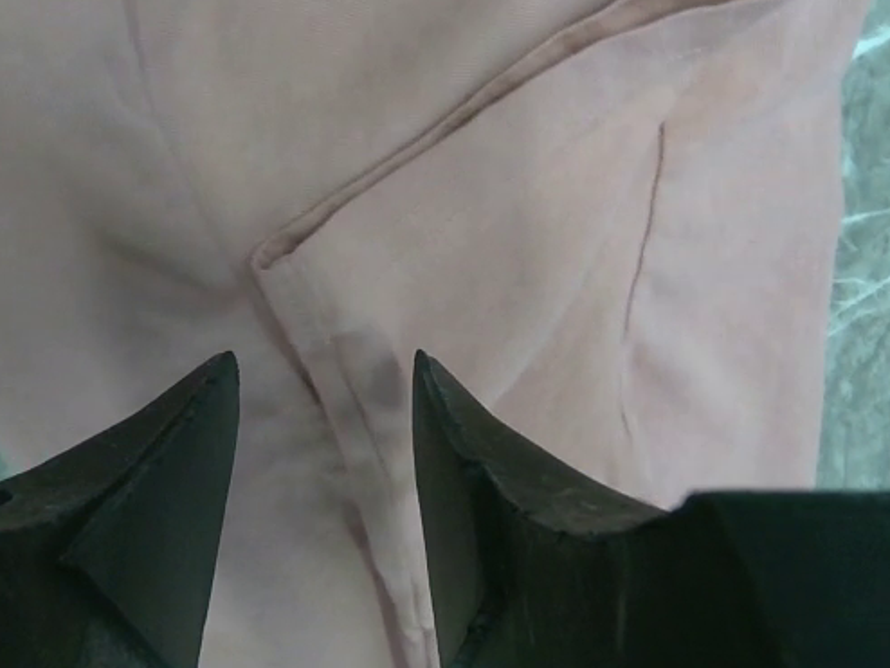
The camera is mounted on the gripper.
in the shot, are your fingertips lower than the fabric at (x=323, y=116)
yes

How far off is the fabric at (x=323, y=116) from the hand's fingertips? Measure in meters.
0.054 m

